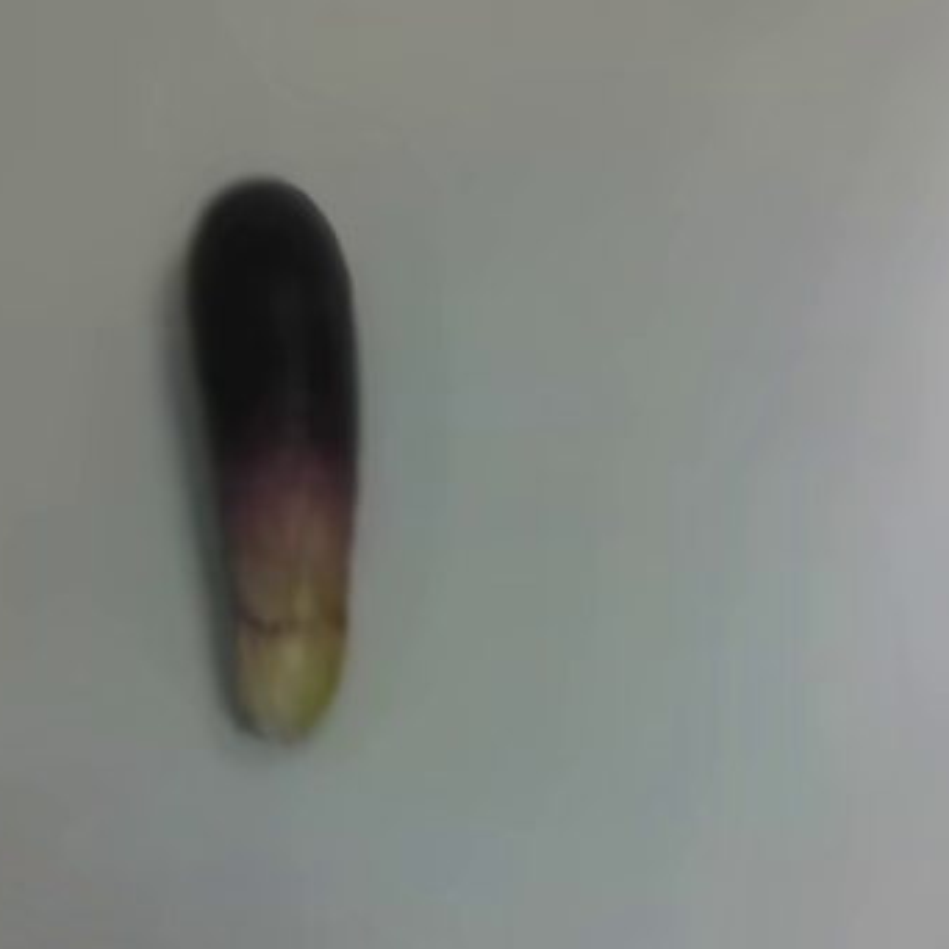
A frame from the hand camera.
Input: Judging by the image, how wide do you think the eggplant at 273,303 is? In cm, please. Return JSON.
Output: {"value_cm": 3.4}
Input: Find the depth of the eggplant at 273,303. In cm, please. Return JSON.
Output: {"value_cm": 39.4}
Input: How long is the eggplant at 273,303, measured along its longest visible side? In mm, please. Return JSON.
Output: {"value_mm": 135}
